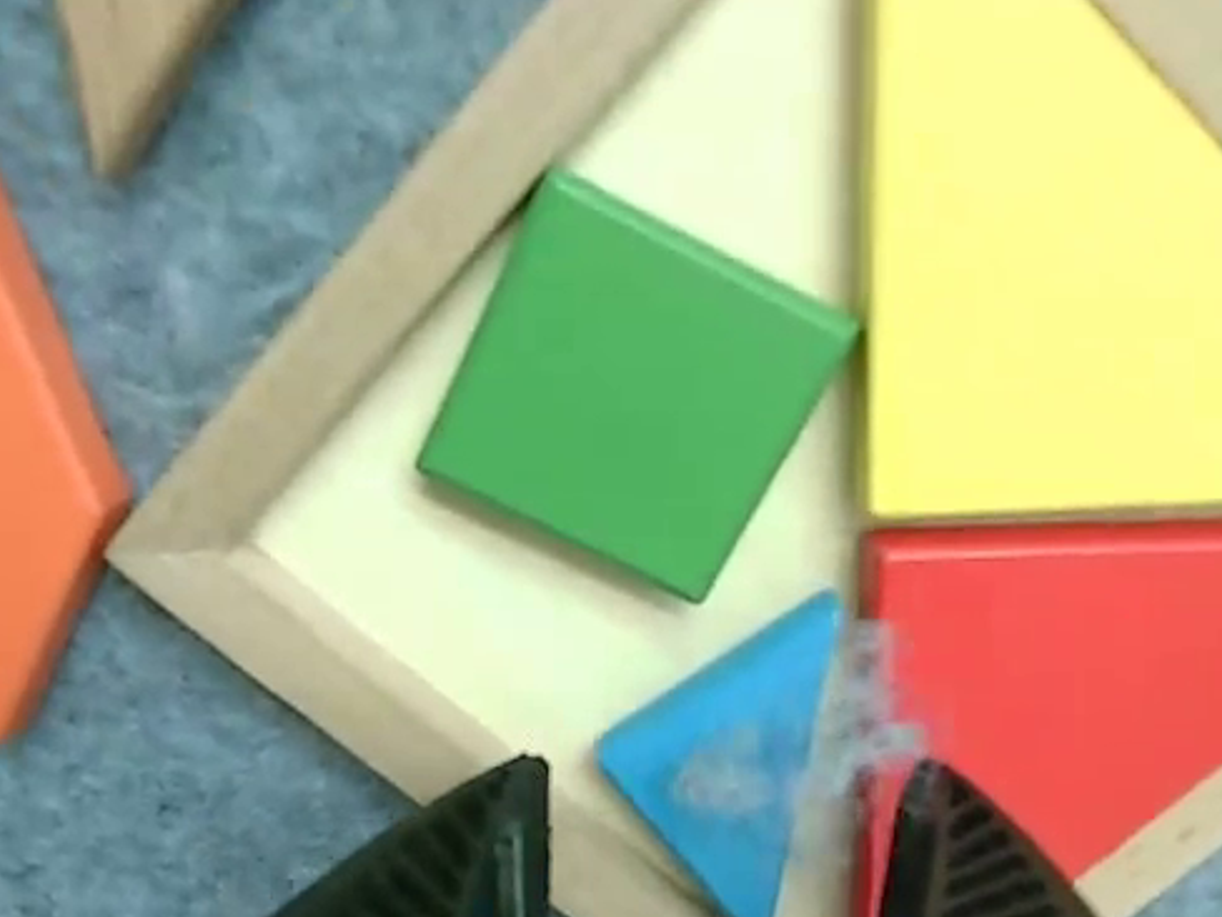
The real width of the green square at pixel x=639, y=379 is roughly 3.4 centimeters.
